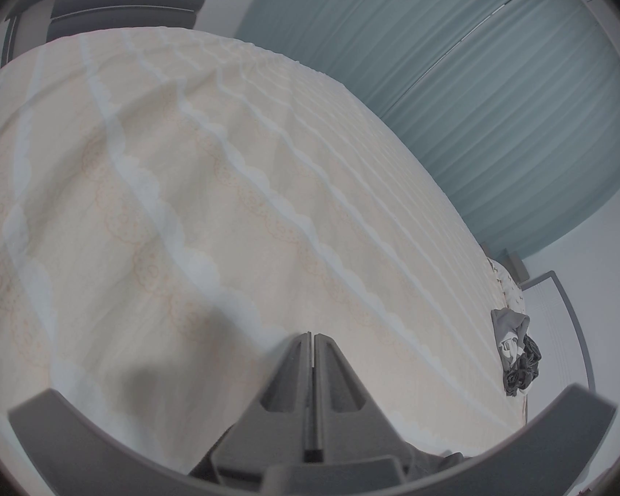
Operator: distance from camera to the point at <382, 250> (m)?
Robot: 0.199
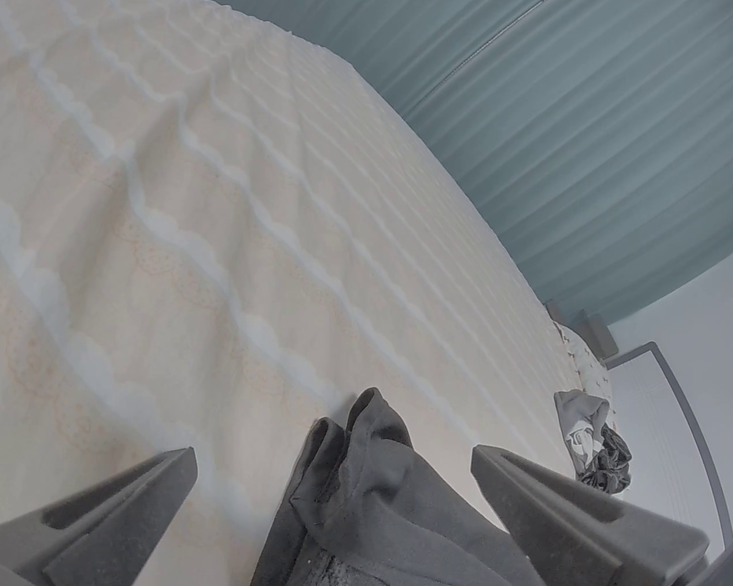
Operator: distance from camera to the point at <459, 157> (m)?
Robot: 1.410
